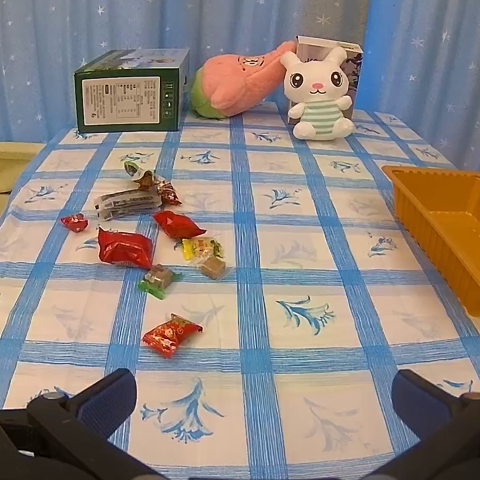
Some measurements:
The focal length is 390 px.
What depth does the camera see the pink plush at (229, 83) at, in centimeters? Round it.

approx. 70cm

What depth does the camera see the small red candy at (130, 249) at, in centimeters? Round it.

approx. 40cm

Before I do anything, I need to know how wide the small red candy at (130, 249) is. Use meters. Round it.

approx. 0.04m

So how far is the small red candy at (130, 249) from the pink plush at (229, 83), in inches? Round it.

approx. 18in

